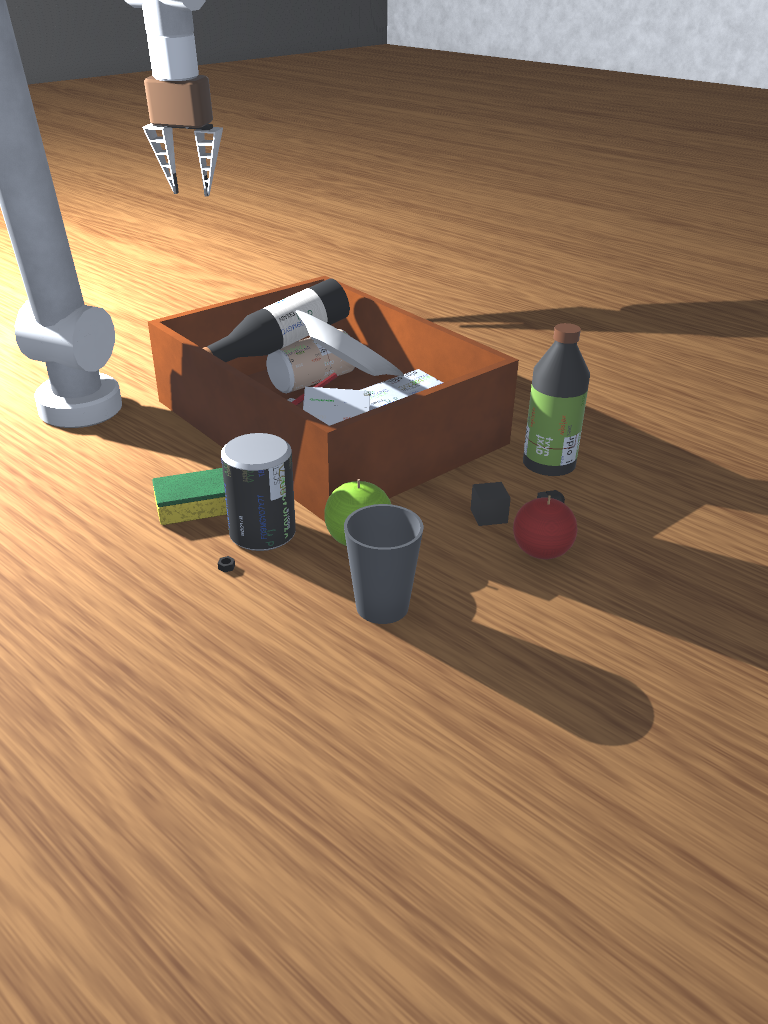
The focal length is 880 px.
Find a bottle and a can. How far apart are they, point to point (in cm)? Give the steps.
Bottle: at (283, 322), depth ≈ 120.1 cm
Can: at (303, 365), depth ≈ 124.0 cm
Offset in the image plane ≈ 5.8 cm
Depth offset = 124.0 − 120.1 = 3.9 cm
Distance = √(offset in the image plane² + depth offset²) = √(5.8² + 3.9²) = 7.0 cm
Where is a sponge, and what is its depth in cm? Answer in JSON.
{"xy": [190, 496], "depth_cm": 98.9}
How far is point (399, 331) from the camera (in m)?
1.238
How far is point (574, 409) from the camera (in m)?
1.047
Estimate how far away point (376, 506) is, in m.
0.855
